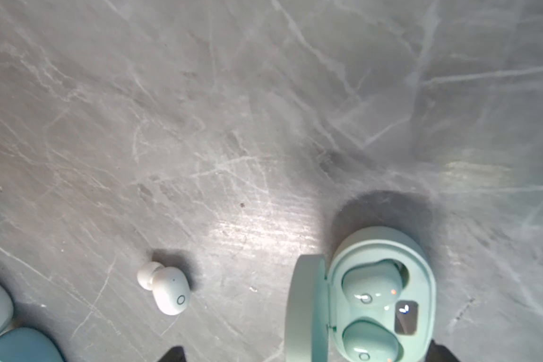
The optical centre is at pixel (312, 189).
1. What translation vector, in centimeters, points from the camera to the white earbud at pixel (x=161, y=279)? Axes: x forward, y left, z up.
(14.7, 6.8, -4.2)
